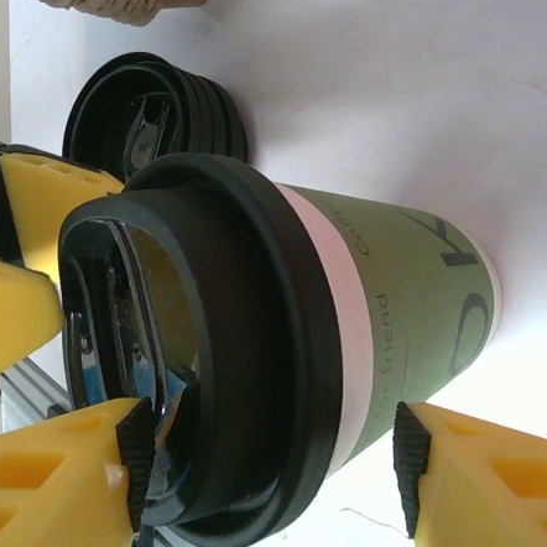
For alignment with the loose black lid @ (152,108), the direction of travel is left.
From the lens, the loose black lid @ (152,108) is about 9.9 inches away.
